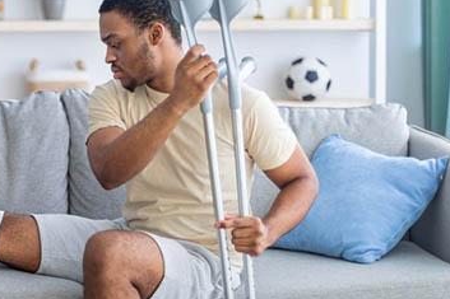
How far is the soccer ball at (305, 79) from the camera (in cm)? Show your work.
Endpoints: (284, 80), (332, 80)
True size ≈ 22.0 cm
Size in the image = 332 - 284 = 48 px
Focal length ≈ 1390 px
Depth = focal length × true size / size in the image = 1390 × 22.0 / 48 = 637.1 cm
